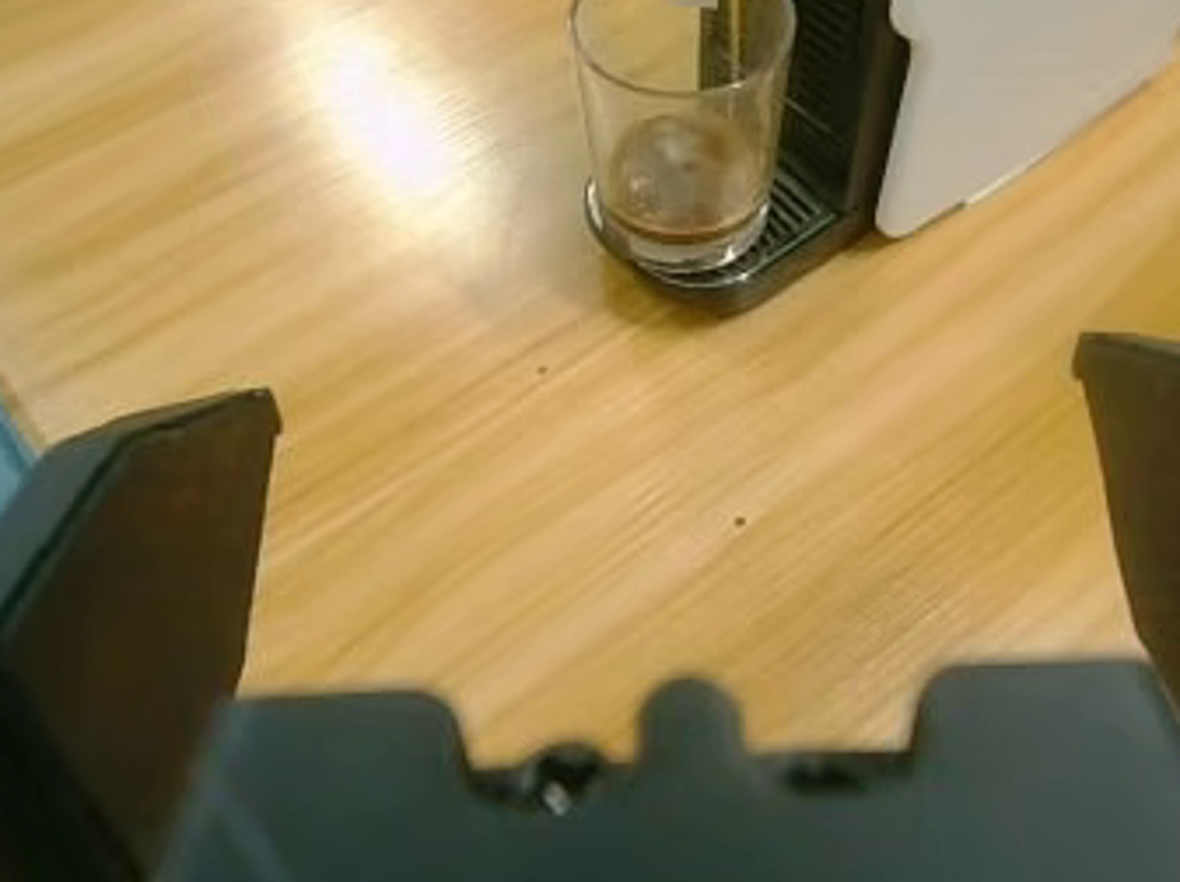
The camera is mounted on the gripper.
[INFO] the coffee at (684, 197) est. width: 5.5 centimeters
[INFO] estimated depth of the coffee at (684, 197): 35.2 centimeters
